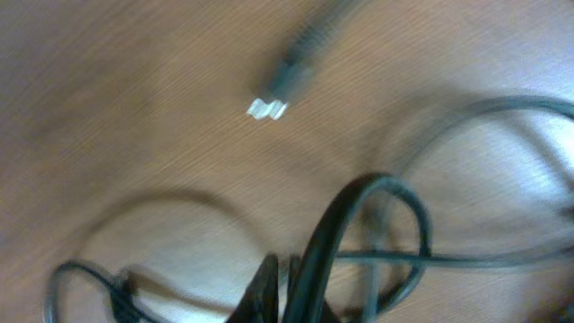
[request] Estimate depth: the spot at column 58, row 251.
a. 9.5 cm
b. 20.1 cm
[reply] b
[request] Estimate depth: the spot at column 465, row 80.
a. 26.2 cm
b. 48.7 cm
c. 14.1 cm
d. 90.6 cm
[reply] c
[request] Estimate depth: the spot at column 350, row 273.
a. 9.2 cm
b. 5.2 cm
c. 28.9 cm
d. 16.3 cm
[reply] d
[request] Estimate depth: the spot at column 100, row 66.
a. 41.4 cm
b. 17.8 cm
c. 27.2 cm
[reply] b
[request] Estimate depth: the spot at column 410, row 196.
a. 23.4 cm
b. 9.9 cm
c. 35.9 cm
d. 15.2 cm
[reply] d
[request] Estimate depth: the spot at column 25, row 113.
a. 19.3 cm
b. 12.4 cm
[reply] a
